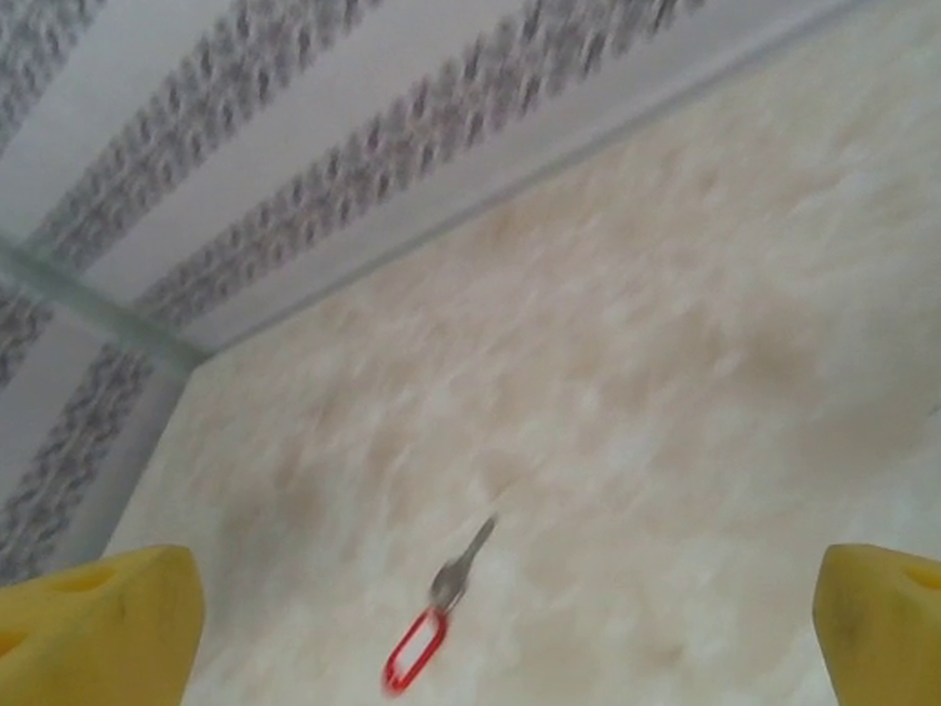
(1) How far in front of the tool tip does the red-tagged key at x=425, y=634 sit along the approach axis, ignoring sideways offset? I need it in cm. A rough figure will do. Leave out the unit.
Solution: 19
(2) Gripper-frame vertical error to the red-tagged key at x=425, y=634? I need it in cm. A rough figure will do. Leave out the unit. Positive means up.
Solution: -24
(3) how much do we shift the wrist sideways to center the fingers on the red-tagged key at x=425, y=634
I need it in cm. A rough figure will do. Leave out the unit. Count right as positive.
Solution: -4
